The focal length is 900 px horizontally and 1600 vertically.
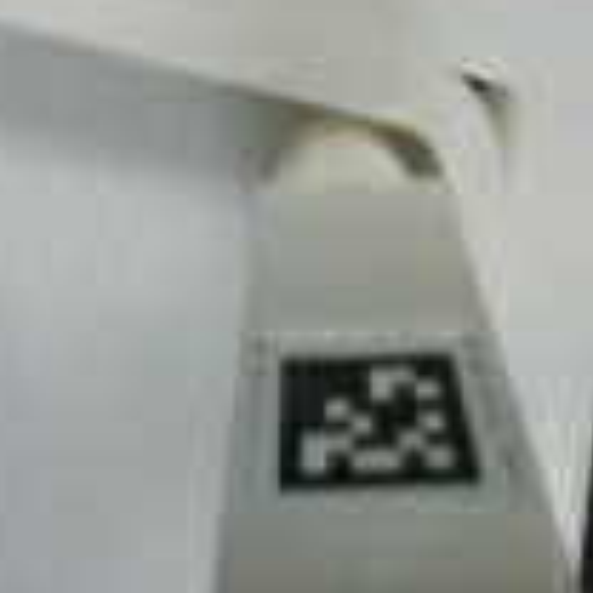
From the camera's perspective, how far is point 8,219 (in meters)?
0.18

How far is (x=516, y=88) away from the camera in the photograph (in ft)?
0.50

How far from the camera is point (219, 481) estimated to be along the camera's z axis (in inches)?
7.50

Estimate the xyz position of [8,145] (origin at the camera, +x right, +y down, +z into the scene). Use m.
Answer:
(-0.056, -0.017, 0.179)

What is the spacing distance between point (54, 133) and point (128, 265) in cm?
2.0

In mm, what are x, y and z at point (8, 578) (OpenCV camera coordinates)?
(-60, 33, 192)

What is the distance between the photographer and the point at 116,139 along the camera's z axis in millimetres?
180

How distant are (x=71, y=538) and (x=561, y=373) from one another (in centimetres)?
10.2

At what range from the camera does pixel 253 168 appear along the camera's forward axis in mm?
181

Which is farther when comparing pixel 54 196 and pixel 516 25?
pixel 54 196

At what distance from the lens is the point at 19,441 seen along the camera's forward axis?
0.19 m

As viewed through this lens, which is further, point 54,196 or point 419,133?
point 54,196

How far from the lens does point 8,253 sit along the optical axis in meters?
0.18

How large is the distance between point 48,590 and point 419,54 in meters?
0.10

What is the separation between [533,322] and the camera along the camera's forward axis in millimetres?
158

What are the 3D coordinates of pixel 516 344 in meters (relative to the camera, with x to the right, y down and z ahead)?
(0.039, 0.005, 0.158)

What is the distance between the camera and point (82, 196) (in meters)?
0.18

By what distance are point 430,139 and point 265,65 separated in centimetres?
2.9

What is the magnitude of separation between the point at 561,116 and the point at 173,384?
83mm
